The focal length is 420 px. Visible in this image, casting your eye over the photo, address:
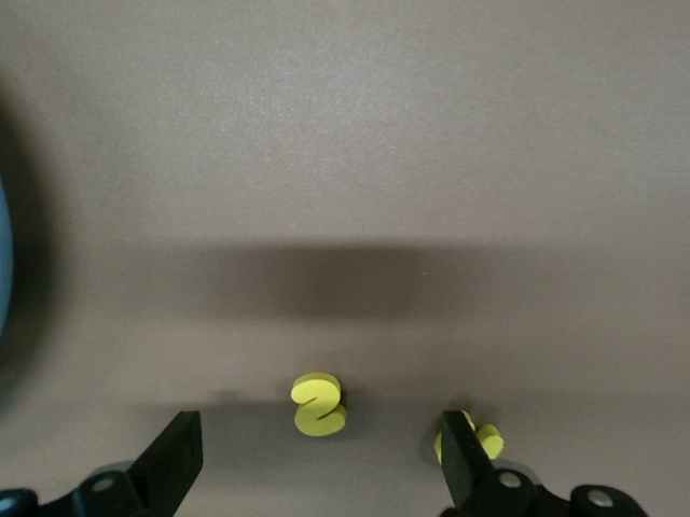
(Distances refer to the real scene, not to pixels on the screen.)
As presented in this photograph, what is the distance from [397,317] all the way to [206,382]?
8.2cm

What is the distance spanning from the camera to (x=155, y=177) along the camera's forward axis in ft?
0.506

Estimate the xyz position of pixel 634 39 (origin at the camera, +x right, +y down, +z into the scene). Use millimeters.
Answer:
(105, -83, 153)

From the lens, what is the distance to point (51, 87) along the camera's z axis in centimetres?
14.7

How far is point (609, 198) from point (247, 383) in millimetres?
162

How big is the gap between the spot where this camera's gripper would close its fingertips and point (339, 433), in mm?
16

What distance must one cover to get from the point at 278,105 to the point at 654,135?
0.144 metres

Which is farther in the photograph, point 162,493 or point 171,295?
point 171,295

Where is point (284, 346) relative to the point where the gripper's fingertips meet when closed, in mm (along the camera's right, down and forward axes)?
(-15, -29, 3)

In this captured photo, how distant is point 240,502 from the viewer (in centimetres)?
17.9

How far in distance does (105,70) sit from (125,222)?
0.054 meters

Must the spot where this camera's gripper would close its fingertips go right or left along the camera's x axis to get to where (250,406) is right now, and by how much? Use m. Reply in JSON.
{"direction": "left", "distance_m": 0.030}

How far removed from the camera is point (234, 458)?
0.175 metres

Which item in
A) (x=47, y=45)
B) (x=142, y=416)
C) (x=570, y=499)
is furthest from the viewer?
(x=142, y=416)

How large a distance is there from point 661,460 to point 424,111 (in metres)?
0.183

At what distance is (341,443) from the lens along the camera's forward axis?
176mm

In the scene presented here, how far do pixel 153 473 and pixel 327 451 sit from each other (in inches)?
3.11

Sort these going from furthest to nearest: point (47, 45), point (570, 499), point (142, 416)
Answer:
1. point (142, 416)
2. point (47, 45)
3. point (570, 499)

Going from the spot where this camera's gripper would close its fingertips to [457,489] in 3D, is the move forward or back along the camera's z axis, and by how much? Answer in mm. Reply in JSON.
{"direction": "back", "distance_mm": 38}

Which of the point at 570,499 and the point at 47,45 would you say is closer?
the point at 570,499

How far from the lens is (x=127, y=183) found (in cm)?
15.4

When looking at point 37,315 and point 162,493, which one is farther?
point 37,315

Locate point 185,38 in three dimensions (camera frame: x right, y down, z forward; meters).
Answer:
(-0.058, -0.080, 0.147)

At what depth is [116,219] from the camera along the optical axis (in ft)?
0.512

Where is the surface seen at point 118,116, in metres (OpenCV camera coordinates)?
(-0.083, -0.053, 0.150)

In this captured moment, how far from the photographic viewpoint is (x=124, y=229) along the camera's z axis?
15.7 centimetres

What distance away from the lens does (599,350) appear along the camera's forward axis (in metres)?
0.173
